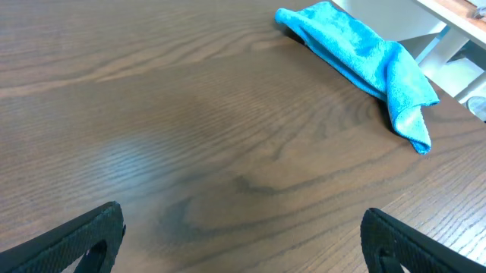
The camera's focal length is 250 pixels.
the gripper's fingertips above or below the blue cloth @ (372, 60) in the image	below
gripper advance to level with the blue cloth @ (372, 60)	12.3 in
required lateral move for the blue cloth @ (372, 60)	right
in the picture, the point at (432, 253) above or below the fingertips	below
